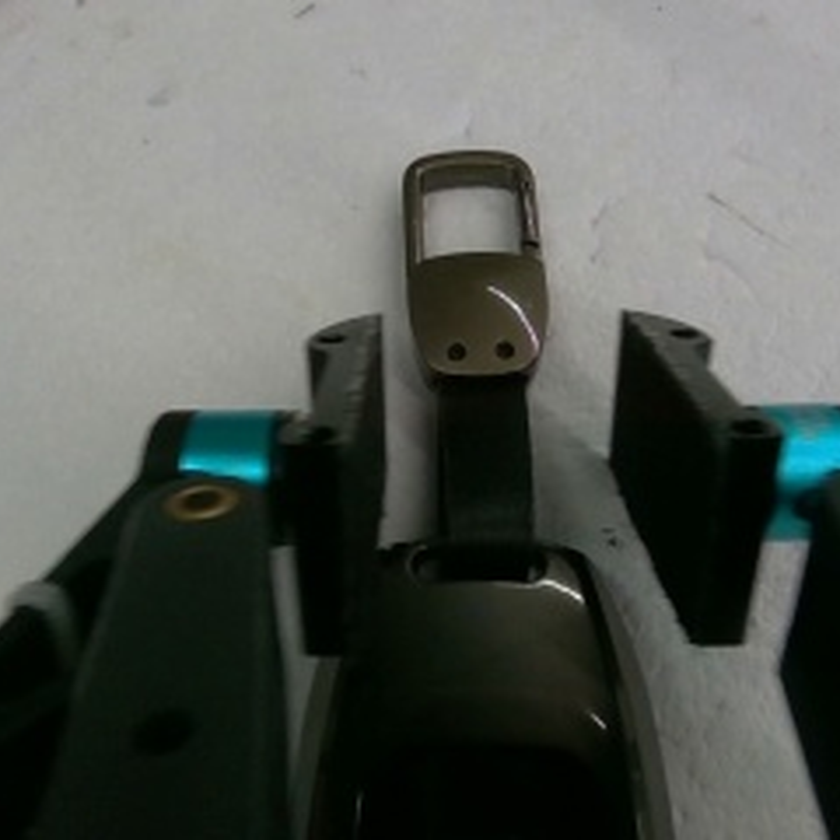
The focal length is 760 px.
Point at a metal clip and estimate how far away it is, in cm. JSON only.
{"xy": [481, 292], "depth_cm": 10.7}
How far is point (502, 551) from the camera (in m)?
0.086
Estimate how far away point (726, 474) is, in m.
0.069
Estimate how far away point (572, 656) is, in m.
0.074
